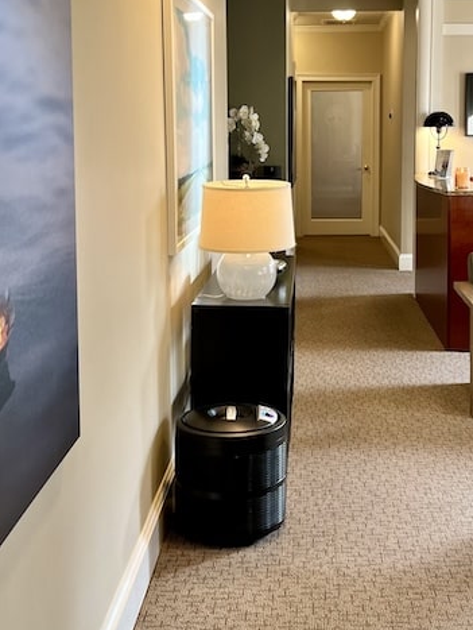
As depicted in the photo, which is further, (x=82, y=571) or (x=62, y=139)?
(x=82, y=571)

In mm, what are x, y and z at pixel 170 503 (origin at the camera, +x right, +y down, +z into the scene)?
(-233, 674, 3293)

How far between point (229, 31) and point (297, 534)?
5.46 metres

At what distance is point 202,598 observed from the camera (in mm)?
2856

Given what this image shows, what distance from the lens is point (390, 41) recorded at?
32.1 ft

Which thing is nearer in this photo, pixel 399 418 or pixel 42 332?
pixel 42 332

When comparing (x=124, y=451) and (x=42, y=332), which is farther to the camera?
(x=124, y=451)

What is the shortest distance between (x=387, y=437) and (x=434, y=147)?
3.65 meters

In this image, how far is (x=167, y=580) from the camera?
2.96 m

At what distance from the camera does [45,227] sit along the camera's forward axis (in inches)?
63.5

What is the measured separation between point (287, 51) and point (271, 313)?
516 cm

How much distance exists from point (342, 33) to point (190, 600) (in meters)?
9.15

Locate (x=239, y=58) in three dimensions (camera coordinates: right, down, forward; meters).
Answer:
(0.02, -2.26, 7.67)

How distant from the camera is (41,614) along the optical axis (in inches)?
71.0

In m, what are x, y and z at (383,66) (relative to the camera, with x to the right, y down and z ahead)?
(1.82, -3.07, 10.68)

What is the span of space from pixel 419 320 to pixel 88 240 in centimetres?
466

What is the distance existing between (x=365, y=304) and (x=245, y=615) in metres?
4.52

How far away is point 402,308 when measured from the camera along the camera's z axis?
22.4 feet

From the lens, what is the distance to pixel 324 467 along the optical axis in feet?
12.7

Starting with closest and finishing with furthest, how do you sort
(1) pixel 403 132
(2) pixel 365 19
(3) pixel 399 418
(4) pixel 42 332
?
1. (4) pixel 42 332
2. (3) pixel 399 418
3. (1) pixel 403 132
4. (2) pixel 365 19

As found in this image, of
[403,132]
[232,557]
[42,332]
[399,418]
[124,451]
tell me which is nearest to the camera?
[42,332]

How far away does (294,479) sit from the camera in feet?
12.3

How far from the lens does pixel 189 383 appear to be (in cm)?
378
